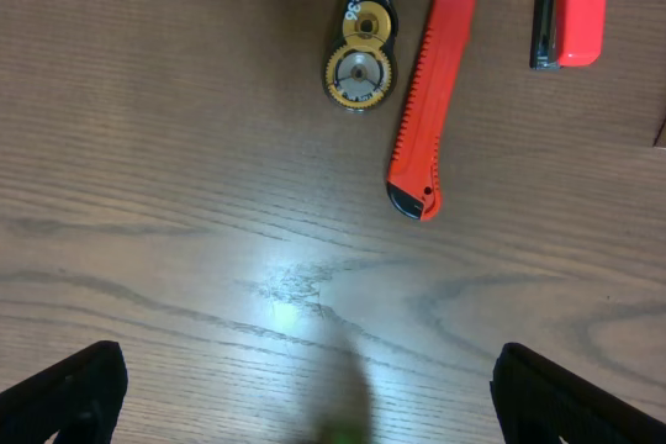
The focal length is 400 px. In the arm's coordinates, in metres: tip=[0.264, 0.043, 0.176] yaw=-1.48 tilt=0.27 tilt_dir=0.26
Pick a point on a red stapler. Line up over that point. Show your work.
Red stapler: at (569, 28)
Where the gripper would land: (315, 220)
Gap right in the image ≈ 0.134 m
Gap up in the image ≈ 0.113 m
Image right, in the arm's axes = (cos(yaw), sin(yaw)) = (cos(-1.48), sin(-1.48)) = (0.091, -0.996)
Image up, in the arm's axes = (-sin(yaw), cos(yaw)) = (0.996, 0.091)
Move = gap right × image right + gap up × image up = 0.134 × (0.091, -0.996) + 0.113 × (0.996, 0.091) = (0.125, -0.123) m
Target = tip + move = (0.264, 0.043) + (0.125, -0.123) = (0.389, -0.080) m
Length of the move = √(0.125² + (-0.123)²) = 0.175 m
Lined up to begin with (within 0.02 m)? 0.175 ≥ 0.02, so no
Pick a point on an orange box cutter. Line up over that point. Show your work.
Orange box cutter: at (432, 105)
Where the gripper would land: (315, 220)
Gap right in the image ≈ 0.072 m
Gap up in the image ≈ 0.077 m
Image right, in the arm's axes = (cos(yaw), sin(yaw)) = (cos(-1.48), sin(-1.48)) = (0.091, -0.996)
Image up, in the arm's axes = (-sin(yaw), cos(yaw)) = (0.996, 0.091)
Move = gap right × image right + gap up × image up = 0.072 × (0.091, -0.996) + 0.077 × (0.996, 0.091) = (0.083, -0.065) m
Target = tip + move = (0.264, 0.043) + (0.083, -0.065) = (0.347, -0.022) m
Length of the move = √(0.083² + (-0.065)²) = 0.105 m
Lined up to begin with (within 0.02 m)? 0.105 ≥ 0.02, so no
